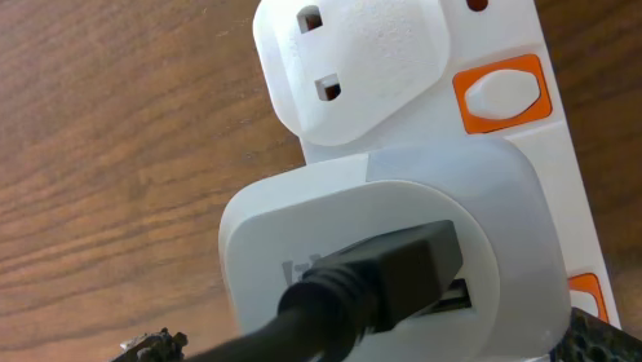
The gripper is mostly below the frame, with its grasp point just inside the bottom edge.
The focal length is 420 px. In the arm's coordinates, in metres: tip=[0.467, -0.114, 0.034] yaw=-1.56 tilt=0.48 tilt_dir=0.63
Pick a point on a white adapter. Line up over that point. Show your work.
White adapter: pixel (353, 198)
Going straight down, the gripper lands at: (350, 358)
Error right in the image ≈ 0.005 m
Error up in the image ≈ 0.037 m
Image right, in the arm's axes = (cos(yaw), sin(yaw)) = (cos(-1.56), sin(-1.56)) = (0.011, -1.000)
Image up, in the arm's axes = (-sin(yaw), cos(yaw)) = (1.000, 0.011)
Move = error right * image right + error up * image up = 0.005 * (0.011, -1.000) + 0.037 * (1.000, 0.011) = (0.037, -0.005) m
New position = tip + move = (0.467, -0.114) + (0.037, -0.005) = (0.504, -0.119) m
Length of the move = sqrt(0.037^2 + (-0.005)^2) = 0.037 m
Lined up already (within 0.02 m)? 0.037 >= 0.02, so no
